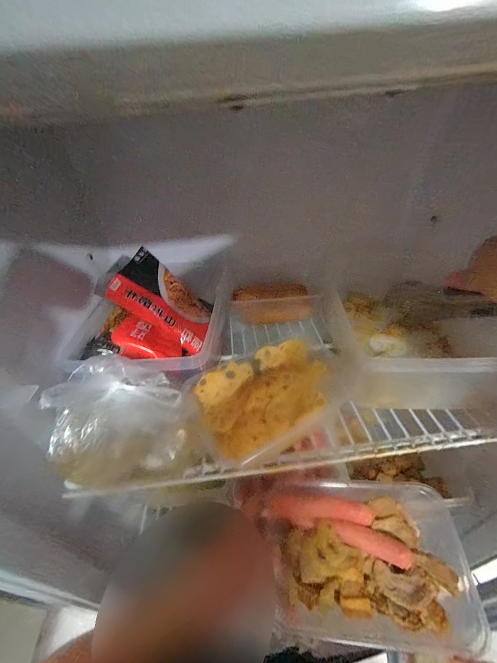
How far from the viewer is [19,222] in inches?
9.43

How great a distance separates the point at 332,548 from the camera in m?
0.26

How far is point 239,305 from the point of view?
18.17 inches

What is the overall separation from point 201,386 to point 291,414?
106 mm

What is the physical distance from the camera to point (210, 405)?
30.8 centimetres

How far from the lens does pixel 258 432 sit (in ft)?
0.88

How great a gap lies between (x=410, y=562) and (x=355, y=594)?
0.06 meters

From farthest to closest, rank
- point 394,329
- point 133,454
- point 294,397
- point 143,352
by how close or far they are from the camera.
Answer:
1. point 394,329
2. point 143,352
3. point 294,397
4. point 133,454

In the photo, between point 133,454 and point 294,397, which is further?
point 294,397

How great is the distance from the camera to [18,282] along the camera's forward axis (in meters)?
0.28

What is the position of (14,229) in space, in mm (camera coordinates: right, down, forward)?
(-208, -90, 237)

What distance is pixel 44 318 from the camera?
1.116 ft

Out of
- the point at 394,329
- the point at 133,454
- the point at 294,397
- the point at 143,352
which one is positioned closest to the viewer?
the point at 133,454

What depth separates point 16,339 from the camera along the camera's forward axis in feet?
1.02

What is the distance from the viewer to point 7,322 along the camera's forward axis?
0.29 m

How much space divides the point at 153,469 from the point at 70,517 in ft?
0.53

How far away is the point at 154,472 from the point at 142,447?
0.088 ft

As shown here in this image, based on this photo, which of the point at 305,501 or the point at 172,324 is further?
the point at 172,324

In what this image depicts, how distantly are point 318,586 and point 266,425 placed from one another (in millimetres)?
156

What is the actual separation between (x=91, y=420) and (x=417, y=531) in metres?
0.34

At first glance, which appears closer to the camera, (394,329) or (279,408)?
(279,408)

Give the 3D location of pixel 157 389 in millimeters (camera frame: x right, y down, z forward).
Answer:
(-102, 65, 300)

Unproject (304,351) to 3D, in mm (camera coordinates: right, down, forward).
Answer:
(75, 27, 359)
